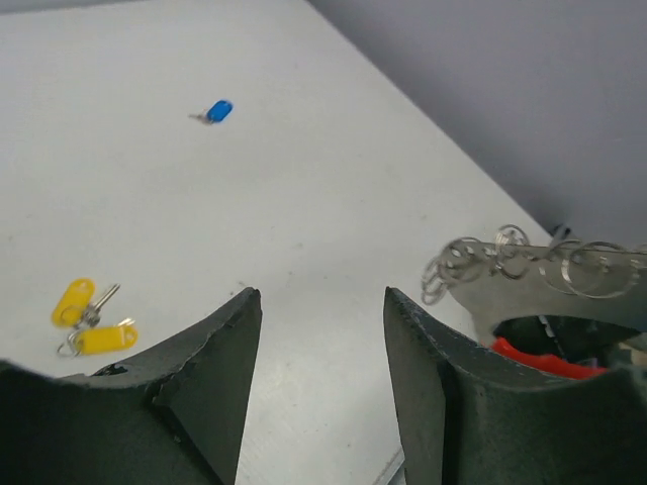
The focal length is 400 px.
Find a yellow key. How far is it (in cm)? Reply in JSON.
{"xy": [66, 315], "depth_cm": 35.0}
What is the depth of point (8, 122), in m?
0.43
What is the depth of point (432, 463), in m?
0.08
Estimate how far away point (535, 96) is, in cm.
63.5
